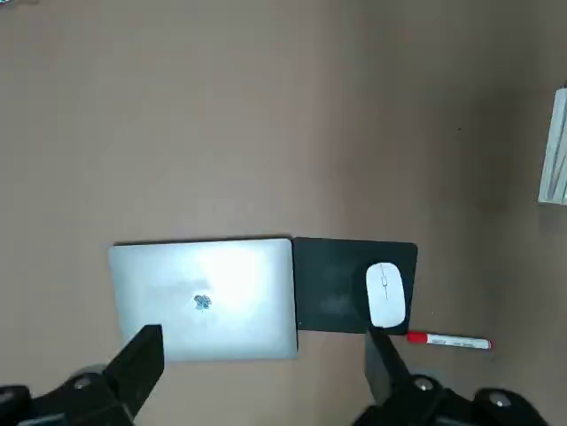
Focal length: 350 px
- How far are the fingers' ends from the laptop, in centimetres? Answer in JSON.
- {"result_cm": 43.8}
